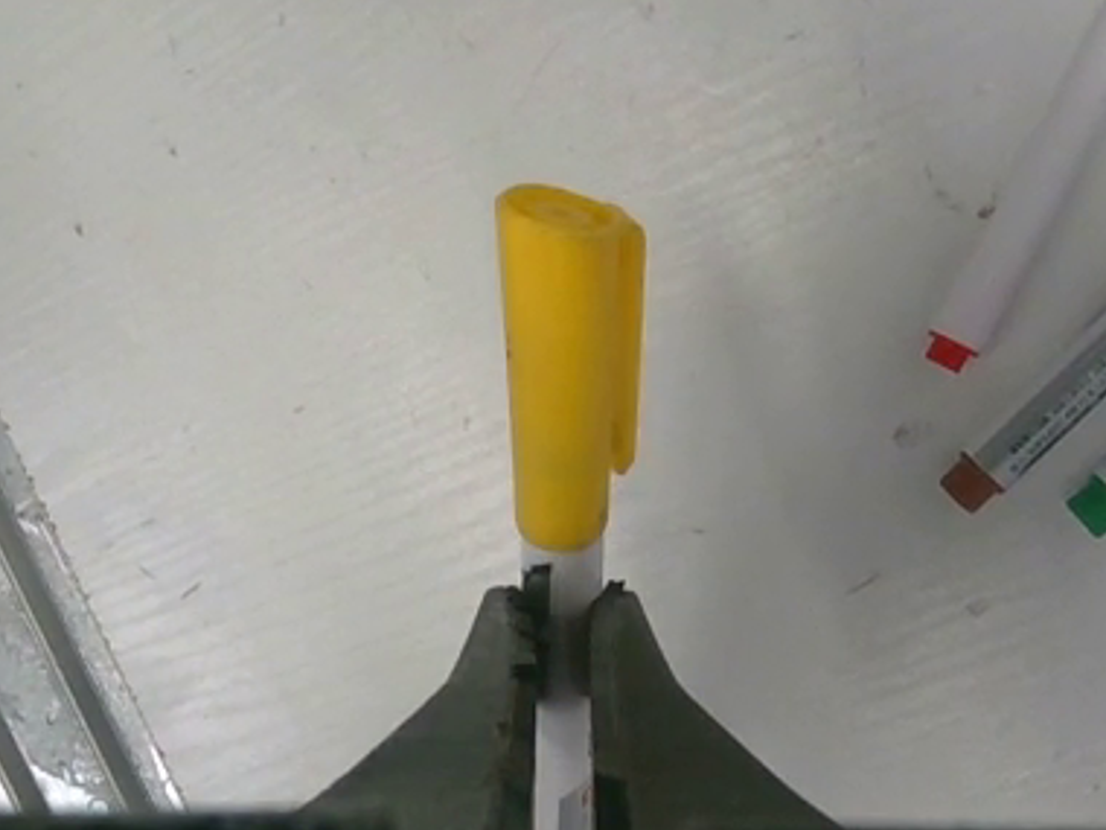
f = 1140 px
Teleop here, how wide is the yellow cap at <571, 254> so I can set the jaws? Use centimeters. 1.4 cm.
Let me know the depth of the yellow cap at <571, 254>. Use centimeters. 10.7 cm.
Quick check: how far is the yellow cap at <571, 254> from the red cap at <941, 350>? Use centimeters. 11.9 cm.
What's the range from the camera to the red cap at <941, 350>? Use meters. 0.205 m.
